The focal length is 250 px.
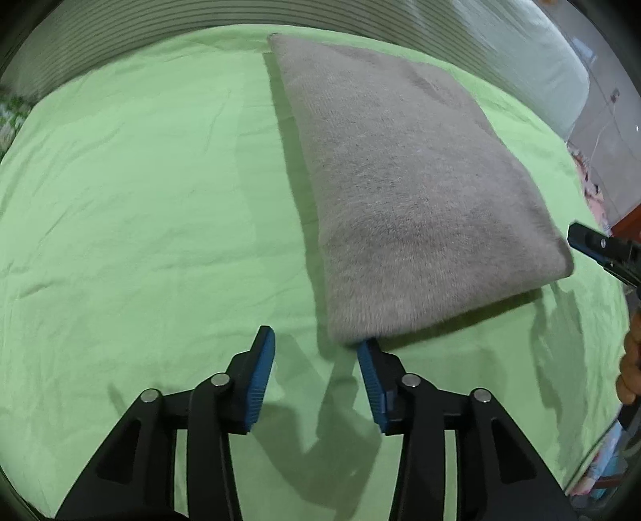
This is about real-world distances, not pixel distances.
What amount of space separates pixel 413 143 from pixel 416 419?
0.140 meters

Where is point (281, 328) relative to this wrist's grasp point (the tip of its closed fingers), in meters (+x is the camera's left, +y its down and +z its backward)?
(0.020, -0.001, -0.004)

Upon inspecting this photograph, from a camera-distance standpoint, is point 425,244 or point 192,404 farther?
point 425,244

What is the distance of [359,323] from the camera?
110mm

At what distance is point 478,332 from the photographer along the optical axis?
14.5 centimetres

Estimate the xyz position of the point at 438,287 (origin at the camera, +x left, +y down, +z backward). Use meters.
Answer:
(-0.060, 0.009, -0.111)

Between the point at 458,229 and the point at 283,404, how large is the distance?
135 millimetres

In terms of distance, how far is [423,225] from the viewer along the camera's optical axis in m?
0.116

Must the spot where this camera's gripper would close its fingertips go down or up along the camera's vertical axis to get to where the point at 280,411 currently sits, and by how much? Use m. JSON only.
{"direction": "down", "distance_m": 0.045}

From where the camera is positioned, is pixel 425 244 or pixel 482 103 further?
pixel 482 103

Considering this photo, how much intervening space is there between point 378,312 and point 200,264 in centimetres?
10.5

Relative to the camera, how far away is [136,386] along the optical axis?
0.109m

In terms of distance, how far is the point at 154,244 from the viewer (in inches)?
5.43

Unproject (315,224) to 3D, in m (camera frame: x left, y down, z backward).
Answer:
(0.001, -0.028, -0.157)

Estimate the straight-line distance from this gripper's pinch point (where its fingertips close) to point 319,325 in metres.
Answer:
0.008

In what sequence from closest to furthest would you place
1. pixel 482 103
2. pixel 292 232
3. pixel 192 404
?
pixel 192 404, pixel 292 232, pixel 482 103

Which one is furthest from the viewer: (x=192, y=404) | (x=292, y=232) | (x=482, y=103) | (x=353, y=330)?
(x=482, y=103)

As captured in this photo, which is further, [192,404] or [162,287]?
[162,287]

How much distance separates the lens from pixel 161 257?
13.6cm

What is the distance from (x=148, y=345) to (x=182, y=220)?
3.34 inches

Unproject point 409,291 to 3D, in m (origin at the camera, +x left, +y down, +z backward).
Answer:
(-0.044, 0.011, -0.113)

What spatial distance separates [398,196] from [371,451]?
14.9cm

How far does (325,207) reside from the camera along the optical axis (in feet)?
0.440

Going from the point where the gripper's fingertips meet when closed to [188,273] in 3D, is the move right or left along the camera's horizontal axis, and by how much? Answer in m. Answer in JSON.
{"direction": "left", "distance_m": 0.077}

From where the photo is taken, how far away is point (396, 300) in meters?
0.112

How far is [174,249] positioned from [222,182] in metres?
0.060

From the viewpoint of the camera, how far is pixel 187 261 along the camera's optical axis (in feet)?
0.450
